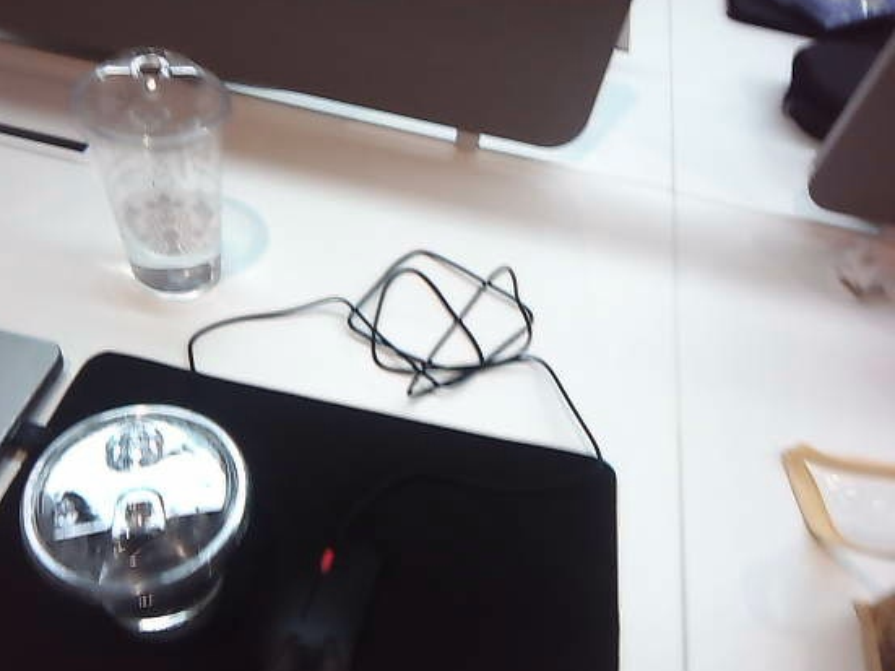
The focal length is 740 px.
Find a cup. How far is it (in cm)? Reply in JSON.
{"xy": [150, 108], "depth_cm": 45.1}
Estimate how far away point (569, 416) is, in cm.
51.6
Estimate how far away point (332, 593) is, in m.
0.389
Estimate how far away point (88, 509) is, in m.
0.322
